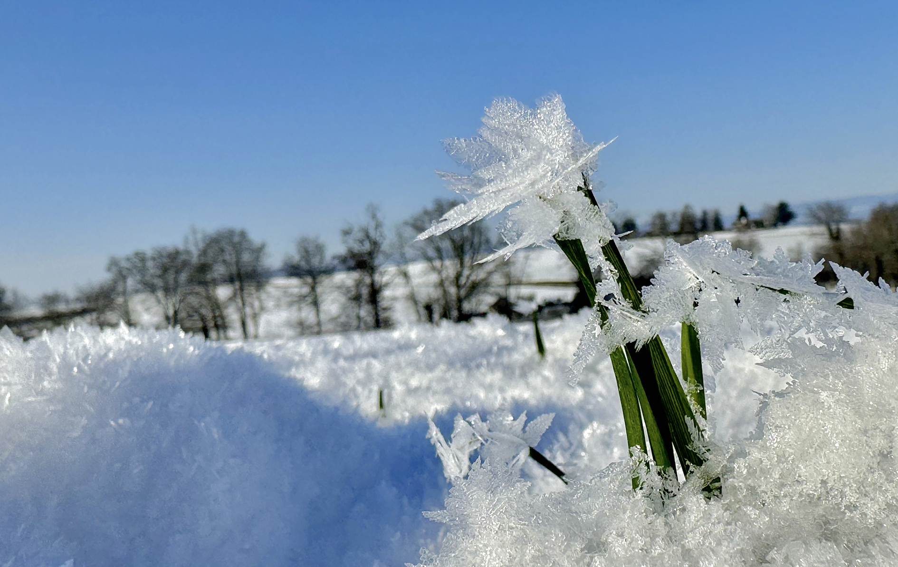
Quick check: width of the feather-shaped ice crystal at (527, 177)?
Answer: 0.027 m or so.
How far from the green grass blade at (616, 355) is the feather-shaped ice crystal at (527, 177)?
Answer: I get 0.035 m.
From the camera, how far is the feather-shaped ice crystal at (527, 177)?
Answer: The depth is 0.106 m.
